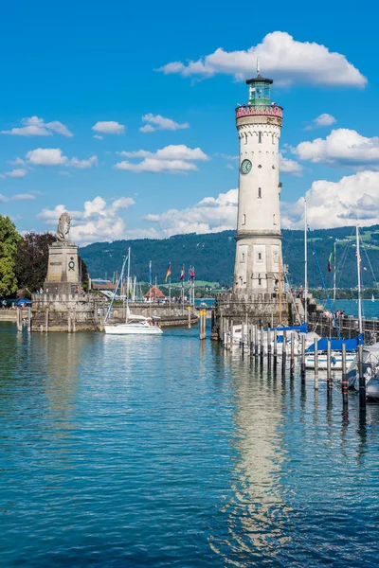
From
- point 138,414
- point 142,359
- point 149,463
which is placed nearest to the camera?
point 149,463

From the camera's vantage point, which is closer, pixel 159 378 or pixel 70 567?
pixel 70 567

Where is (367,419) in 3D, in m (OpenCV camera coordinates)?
(8.77, 6.71, 40.06)

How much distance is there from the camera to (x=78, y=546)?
2227 centimetres

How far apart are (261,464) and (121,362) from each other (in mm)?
39430

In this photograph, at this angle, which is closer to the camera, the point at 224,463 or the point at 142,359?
the point at 224,463

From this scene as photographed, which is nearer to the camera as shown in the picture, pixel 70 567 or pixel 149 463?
pixel 70 567

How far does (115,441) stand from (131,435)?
1.41 metres

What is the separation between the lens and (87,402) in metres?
45.8

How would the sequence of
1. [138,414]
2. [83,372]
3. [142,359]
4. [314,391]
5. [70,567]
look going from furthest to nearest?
[142,359] > [83,372] > [314,391] > [138,414] > [70,567]

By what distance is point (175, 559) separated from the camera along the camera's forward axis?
21500 millimetres

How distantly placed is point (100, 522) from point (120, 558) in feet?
9.23

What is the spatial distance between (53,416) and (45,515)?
1641 cm

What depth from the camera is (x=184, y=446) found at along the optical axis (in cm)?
3381

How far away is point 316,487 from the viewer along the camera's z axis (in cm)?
2800

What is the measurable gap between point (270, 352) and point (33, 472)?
3694 cm

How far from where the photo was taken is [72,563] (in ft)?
69.2

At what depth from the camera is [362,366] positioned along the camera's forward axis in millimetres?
40531

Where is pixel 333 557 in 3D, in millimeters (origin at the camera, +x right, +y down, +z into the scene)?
(3828, 7290, 21641)

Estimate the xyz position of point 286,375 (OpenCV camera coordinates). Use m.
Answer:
(7.11, 6.70, 59.44)

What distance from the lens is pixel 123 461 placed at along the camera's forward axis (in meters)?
31.0

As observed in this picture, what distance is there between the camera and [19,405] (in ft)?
145

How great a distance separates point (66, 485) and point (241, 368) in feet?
121
